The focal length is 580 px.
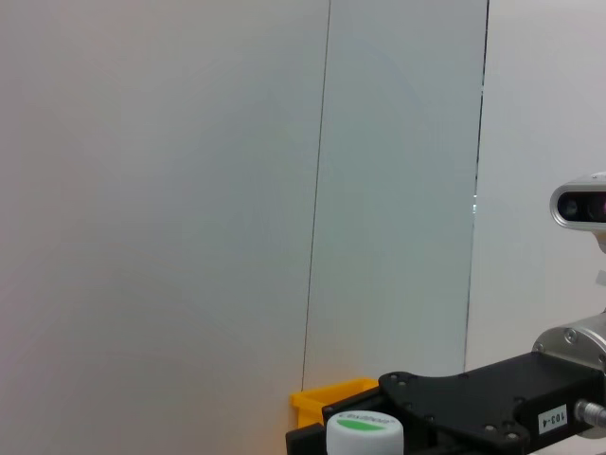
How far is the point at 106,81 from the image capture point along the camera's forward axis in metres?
0.434

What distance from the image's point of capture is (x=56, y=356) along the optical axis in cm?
41.0

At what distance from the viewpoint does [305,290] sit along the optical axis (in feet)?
2.033

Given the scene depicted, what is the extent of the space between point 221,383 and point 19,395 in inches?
7.25

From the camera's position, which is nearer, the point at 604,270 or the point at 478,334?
the point at 604,270

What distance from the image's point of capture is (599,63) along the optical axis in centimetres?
84.4

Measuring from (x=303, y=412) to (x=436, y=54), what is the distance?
0.532 metres

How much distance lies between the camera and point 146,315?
46.5 centimetres

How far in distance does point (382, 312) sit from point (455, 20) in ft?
1.498

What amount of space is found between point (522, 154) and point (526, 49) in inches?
6.43

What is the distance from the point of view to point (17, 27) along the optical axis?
1.264 feet

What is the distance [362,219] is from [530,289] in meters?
0.346

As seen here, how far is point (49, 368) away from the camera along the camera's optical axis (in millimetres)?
406

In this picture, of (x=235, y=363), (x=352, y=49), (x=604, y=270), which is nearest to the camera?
(x=235, y=363)

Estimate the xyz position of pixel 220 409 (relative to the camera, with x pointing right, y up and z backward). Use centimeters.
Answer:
(-7.0, -16.4, -53.0)

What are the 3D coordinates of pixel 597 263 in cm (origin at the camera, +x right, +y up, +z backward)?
(42.9, -4.6, -83.0)

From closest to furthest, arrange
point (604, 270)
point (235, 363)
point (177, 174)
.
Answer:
point (177, 174) < point (235, 363) < point (604, 270)

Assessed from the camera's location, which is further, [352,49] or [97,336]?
[352,49]

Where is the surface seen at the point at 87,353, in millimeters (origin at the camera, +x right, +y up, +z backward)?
(-154, -90, -428)

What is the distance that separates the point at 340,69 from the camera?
657mm

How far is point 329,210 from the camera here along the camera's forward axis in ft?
2.130

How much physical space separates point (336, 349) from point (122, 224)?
317 mm

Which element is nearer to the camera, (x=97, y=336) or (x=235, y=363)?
(x=97, y=336)
